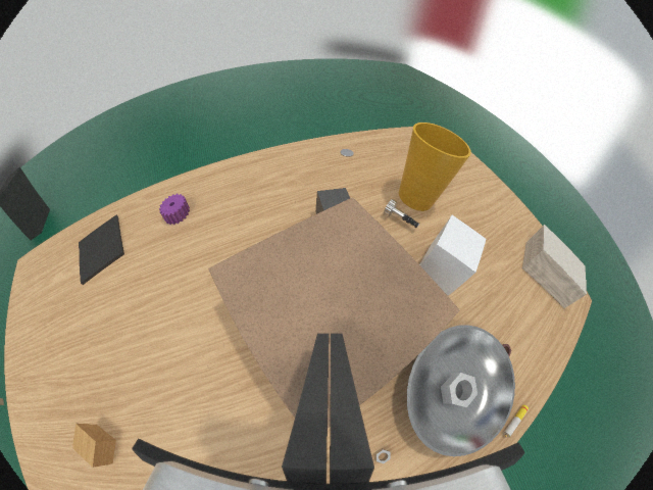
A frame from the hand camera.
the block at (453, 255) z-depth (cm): 21
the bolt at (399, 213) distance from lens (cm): 30
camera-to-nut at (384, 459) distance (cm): 15
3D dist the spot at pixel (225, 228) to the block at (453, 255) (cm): 26
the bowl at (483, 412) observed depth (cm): 17
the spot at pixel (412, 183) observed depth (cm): 30
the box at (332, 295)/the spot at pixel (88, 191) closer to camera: box at (332, 295)
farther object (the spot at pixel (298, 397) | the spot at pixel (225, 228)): spot at pixel (225, 228)
